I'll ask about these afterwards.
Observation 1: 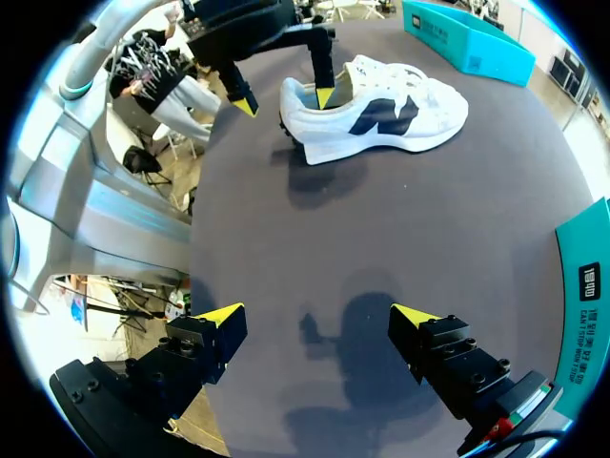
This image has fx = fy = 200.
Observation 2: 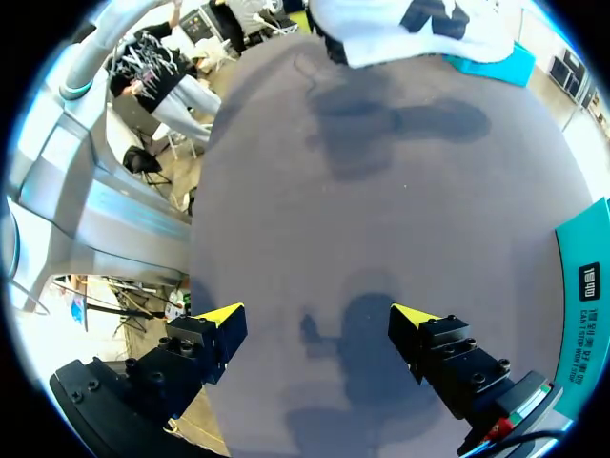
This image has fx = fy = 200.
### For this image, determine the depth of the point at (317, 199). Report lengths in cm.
About 26.9cm

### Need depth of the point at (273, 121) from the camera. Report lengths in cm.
About 33.9cm

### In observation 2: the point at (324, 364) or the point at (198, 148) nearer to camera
The point at (324, 364)

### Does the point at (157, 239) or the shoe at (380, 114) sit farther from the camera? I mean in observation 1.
The point at (157, 239)

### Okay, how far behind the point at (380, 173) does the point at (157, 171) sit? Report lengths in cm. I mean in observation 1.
About 113.4cm

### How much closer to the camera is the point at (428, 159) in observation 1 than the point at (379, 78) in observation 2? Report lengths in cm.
6.9cm

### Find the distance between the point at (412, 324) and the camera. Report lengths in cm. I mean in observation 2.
About 8.3cm

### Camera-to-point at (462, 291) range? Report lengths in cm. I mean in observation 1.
About 19.0cm

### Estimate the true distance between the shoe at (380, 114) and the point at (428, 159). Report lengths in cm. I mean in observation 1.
About 9.8cm

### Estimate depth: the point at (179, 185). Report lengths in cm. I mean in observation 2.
About 157.5cm

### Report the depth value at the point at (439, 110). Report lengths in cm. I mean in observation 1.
About 19.5cm

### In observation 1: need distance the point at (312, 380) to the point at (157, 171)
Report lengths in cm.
About 208.7cm

